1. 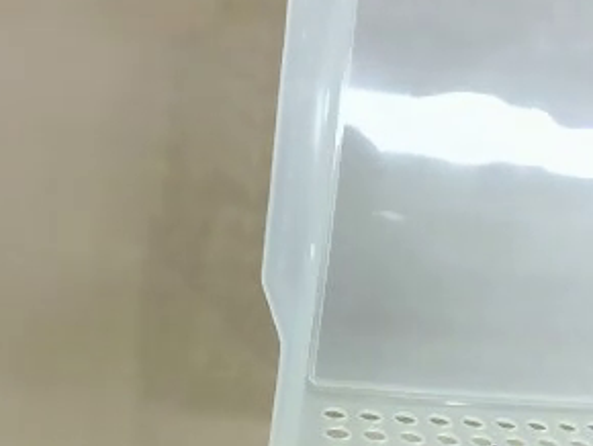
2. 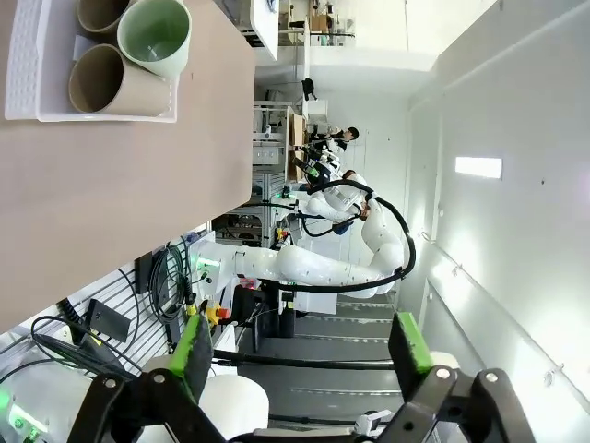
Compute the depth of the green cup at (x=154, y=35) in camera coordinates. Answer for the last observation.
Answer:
0.360 meters.
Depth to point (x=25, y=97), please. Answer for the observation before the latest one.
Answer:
0.226 meters.
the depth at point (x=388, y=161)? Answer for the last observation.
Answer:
5.350 meters.
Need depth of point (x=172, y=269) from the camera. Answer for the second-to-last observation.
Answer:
0.240 meters.
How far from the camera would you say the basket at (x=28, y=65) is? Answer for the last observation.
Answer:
0.248 meters.
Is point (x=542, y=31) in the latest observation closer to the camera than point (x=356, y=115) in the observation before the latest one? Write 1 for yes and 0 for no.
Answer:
0
